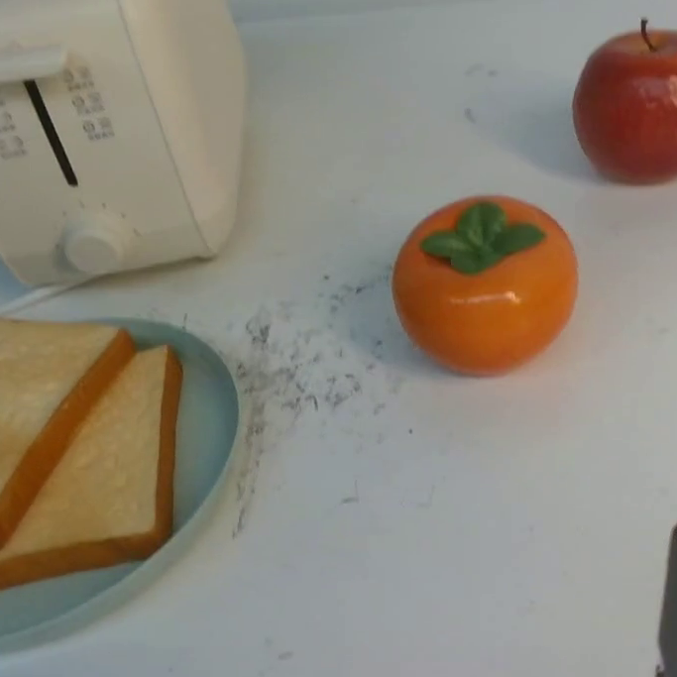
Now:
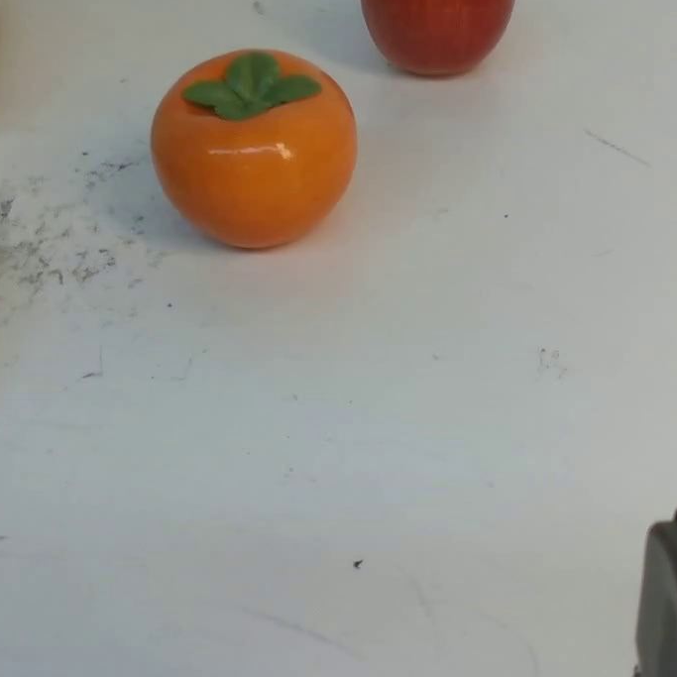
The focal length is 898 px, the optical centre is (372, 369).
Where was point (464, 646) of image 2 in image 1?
out of view
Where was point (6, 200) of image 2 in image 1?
[264, 326]
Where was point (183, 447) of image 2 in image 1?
[434, 575]
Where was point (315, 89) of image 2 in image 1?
[539, 237]
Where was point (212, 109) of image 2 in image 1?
[448, 261]
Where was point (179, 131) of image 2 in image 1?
[420, 282]
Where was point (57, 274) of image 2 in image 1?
[313, 399]
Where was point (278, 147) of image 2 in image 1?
[508, 295]
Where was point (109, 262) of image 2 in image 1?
[355, 387]
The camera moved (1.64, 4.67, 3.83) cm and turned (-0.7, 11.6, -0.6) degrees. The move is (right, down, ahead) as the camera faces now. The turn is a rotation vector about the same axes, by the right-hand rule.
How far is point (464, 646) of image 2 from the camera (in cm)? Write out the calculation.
In image 1: out of view, so can't triangulate
Depth ≈ 23.9 cm
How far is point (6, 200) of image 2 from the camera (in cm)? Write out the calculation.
In image 1: (264, 326)
Lens distortion: small
Corrected for the turn = (264, 326) rotated by (0.7, -11.6, 0.6) degrees = (73, 311)
Parallax in y = 311 - 200 = 111 px
Pixels from centre = 311 - 369 = -58 px
Depth = (focal length × move down - pixels from centre × move ahead) / parallax = (898 × 4.67 - (-58) × 3.83) / 111 = (4193.66 - (-222.14)) / 111 = 4415.8 / 111 = 39.8 cm
